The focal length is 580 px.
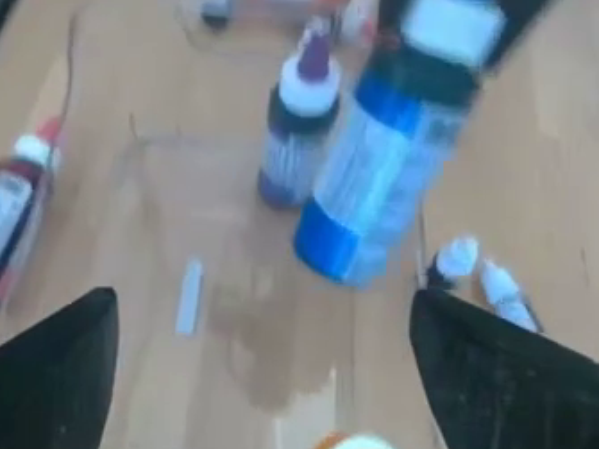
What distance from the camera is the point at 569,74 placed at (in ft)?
1.449

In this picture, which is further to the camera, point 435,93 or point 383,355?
point 383,355

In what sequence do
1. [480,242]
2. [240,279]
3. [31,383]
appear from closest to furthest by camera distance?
[31,383]
[240,279]
[480,242]

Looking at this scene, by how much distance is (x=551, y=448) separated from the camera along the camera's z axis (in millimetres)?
74

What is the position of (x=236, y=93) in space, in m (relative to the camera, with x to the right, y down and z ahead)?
(-0.043, -0.088, 0.391)

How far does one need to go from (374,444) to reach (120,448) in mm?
139

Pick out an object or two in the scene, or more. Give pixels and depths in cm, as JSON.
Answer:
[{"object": "tray", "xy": [108, 101], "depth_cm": 37.4}]

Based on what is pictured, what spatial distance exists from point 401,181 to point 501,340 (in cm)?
10.1

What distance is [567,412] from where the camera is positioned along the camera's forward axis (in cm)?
7.2

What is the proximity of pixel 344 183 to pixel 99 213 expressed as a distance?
0.197m

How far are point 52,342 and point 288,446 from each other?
23.3 cm

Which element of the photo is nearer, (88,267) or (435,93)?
(435,93)

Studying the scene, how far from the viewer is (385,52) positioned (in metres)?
0.171

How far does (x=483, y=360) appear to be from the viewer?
0.087m

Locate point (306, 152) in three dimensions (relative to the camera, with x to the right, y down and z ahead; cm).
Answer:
(0.2, -3.6, 30.0)

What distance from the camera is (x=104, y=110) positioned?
37.0 centimetres

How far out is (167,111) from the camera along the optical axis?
376mm

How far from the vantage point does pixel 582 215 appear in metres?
0.382
